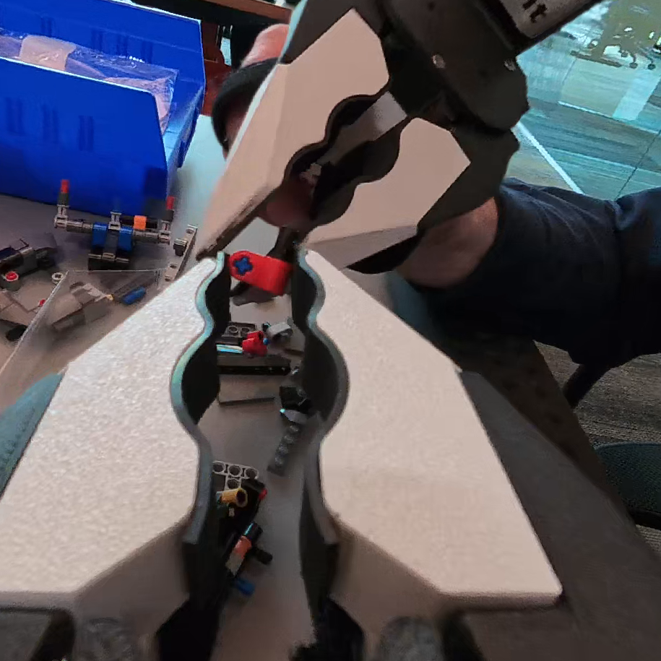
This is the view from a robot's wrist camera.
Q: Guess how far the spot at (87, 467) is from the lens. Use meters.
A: 0.075 m.
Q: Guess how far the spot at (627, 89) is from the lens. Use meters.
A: 4.356 m.
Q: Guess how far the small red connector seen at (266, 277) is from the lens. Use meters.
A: 0.141 m.
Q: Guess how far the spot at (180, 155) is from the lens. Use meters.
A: 0.458 m.
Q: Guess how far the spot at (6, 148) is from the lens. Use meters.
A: 0.373 m.
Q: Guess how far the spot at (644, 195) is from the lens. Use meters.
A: 0.427 m.
